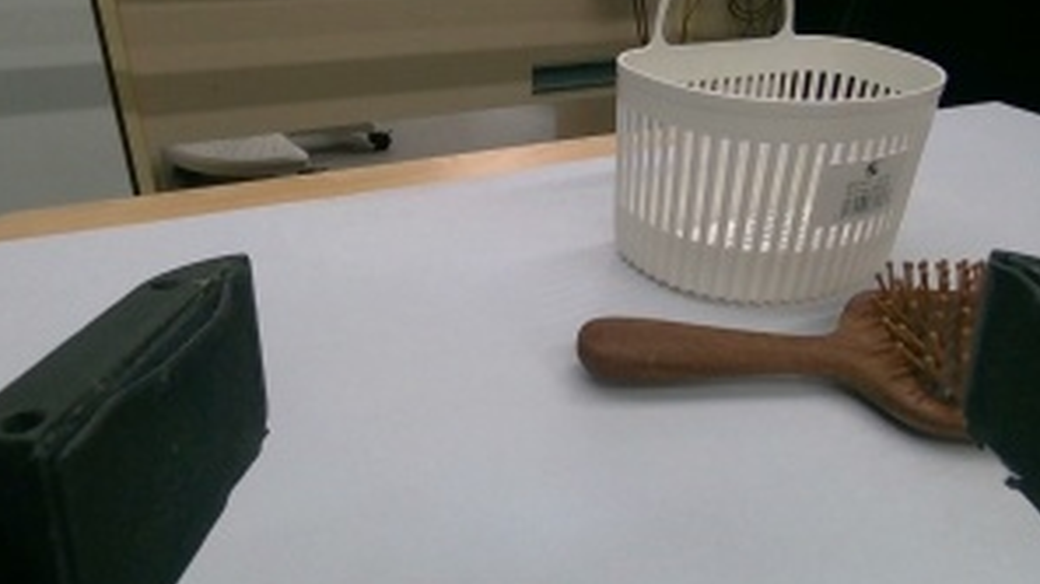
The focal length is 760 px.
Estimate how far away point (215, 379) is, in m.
0.079
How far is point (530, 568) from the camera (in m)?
0.218
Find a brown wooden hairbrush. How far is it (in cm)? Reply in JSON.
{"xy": [898, 347], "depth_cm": 28.9}
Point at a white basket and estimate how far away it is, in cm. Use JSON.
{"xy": [772, 124], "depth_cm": 30.8}
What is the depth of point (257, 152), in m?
1.923
